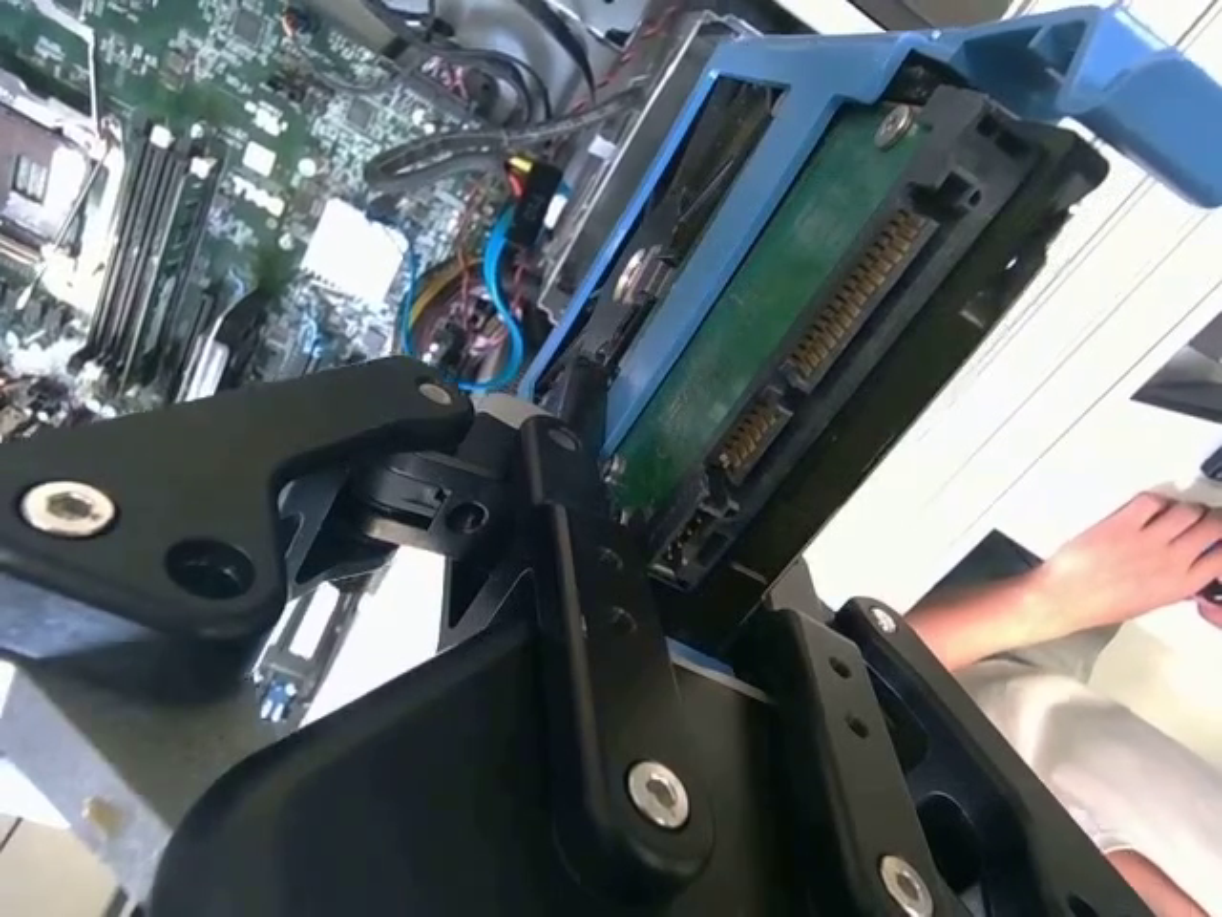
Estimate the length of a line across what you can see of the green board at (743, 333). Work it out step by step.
True span ~ 6.4 cm
Edges: (628, 507), (873, 140)
Apparent span = sqrt((873 - 628)**2 + (507 - 140)**2) = 441 px
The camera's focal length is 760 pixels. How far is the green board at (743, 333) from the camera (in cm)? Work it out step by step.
Depth = focal length * true span / apparent span = 760 * 6.4 / 441 = 11.0 cm
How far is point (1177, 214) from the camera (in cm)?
41.2
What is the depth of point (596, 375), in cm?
14.7
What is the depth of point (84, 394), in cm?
43.7
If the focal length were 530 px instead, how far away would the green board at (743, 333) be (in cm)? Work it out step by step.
Depth = focal length * true span / apparent span = 530 * 6.4 / 441 = 7.7 cm
